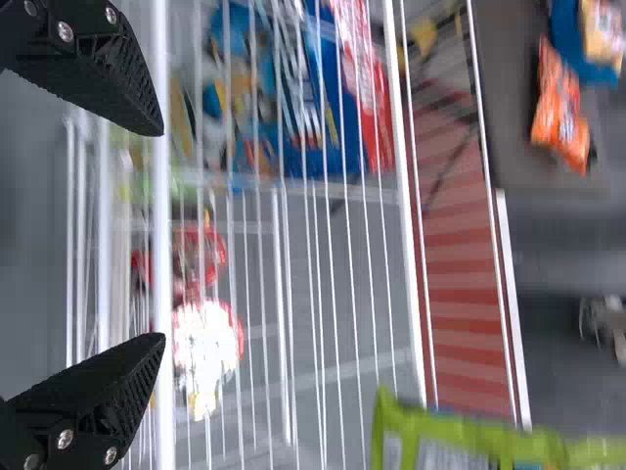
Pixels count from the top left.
Check whether the distance from the camera to point (156, 167) is below 10 centimetres. No
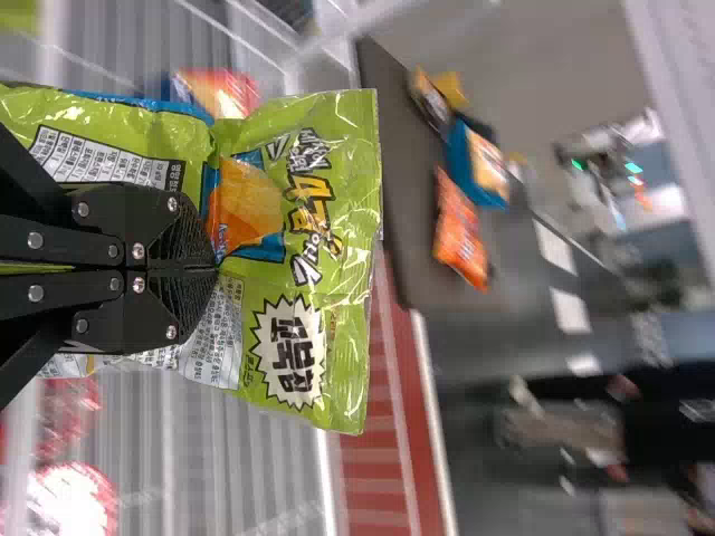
Check whether the distance from the camera to point (497, 450) is below 560 centimetres. Yes
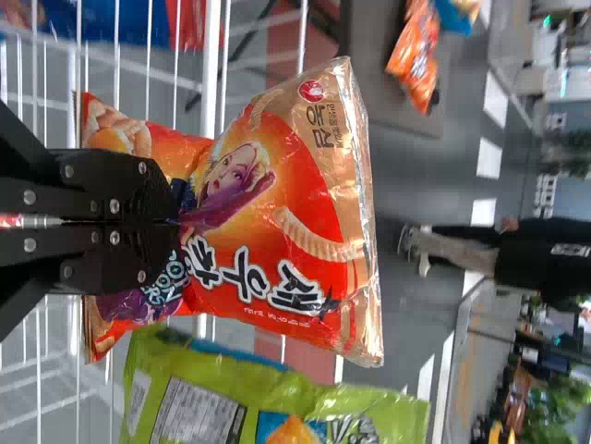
Check whether the distance from the camera to point (523, 75) is below 1000 centimetres. Yes
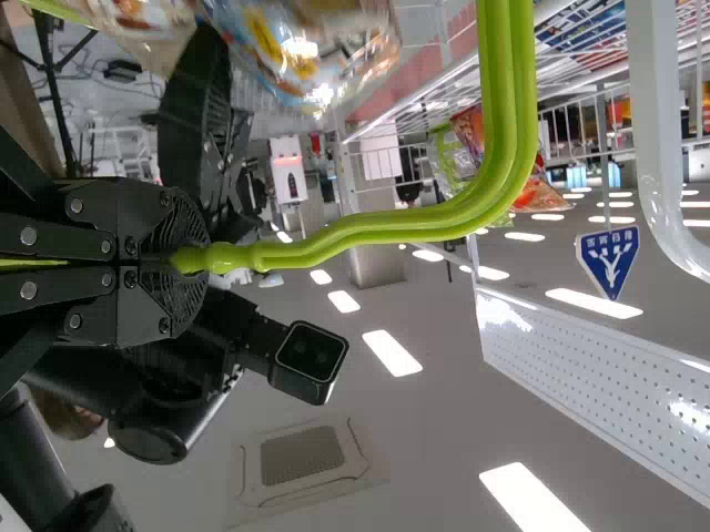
Check whether the distance from the camera to point (456, 226) is below 34 centimetres. Yes
